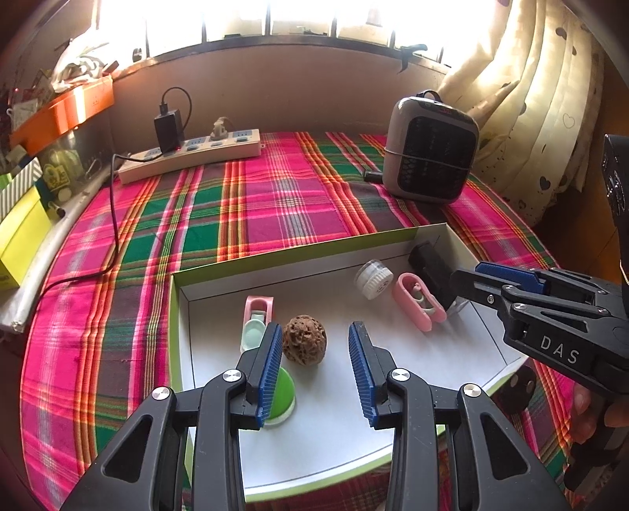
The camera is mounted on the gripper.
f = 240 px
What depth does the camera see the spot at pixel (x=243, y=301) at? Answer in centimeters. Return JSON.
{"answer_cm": 17.8}
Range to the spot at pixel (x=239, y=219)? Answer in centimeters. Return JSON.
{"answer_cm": 24.2}
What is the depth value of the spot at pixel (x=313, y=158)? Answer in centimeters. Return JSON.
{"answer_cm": 35.5}
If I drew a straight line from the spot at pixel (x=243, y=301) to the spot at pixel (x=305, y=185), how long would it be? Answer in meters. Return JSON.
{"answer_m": 0.179}
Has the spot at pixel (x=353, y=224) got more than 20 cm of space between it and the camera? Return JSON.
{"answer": true}
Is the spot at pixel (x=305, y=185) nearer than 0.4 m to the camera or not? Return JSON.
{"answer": true}
